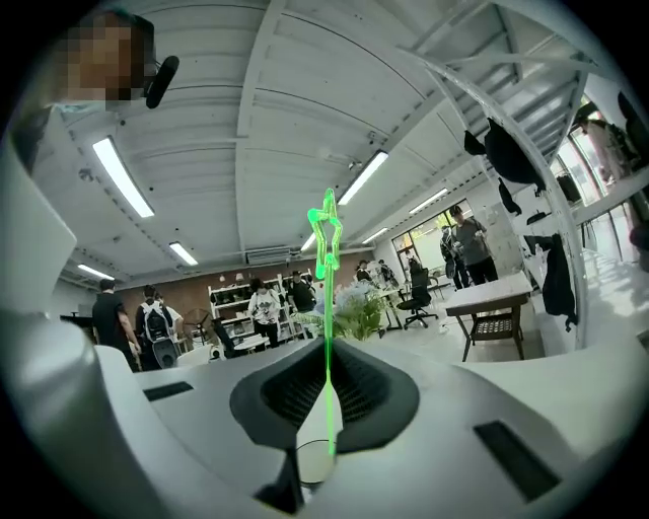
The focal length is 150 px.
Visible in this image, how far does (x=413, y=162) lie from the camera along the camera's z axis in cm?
352.0

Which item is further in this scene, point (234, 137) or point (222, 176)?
point (222, 176)

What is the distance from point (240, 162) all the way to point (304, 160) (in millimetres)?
1295

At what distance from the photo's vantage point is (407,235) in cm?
573.0

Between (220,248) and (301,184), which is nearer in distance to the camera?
(301,184)

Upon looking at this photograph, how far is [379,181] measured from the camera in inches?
162.45

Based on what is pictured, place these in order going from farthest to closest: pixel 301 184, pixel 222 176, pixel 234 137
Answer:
pixel 301 184
pixel 222 176
pixel 234 137

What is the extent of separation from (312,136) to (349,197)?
1762 mm

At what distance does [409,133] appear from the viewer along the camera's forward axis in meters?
2.357

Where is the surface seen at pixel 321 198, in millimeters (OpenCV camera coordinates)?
(-62, -1896, 4382)

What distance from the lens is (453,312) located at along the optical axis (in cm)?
111.0

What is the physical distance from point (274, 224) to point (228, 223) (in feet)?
4.813

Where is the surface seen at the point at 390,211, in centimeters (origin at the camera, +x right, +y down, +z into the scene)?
(260.9, -196.1, 554.8)

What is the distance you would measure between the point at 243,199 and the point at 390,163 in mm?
3884

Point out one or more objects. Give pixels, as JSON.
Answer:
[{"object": "star", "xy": [326, 232]}, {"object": "cup", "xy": [315, 461]}]

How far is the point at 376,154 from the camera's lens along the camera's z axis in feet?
8.515

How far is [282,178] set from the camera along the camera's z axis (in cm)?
319.4

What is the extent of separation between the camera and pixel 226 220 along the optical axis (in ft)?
12.822
